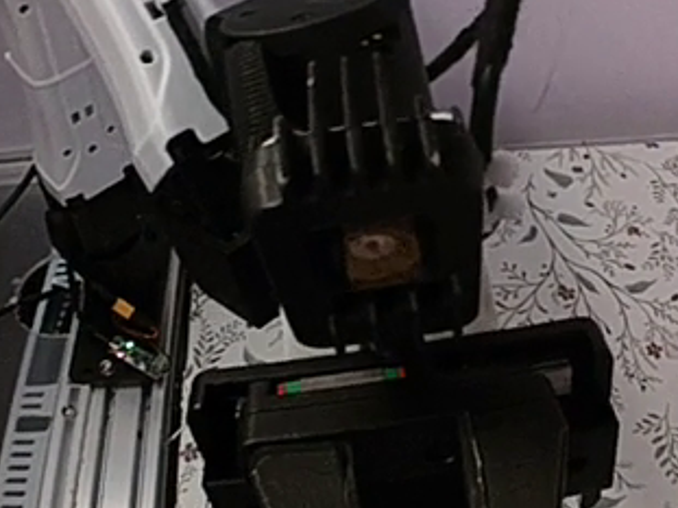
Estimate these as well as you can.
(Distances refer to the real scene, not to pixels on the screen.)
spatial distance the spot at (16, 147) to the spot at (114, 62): 55.0 cm
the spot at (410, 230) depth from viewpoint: 11.1 cm
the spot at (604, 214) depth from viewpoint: 66.8 cm
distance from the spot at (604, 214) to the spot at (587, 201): 2.3 cm
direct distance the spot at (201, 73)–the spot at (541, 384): 19.8 cm
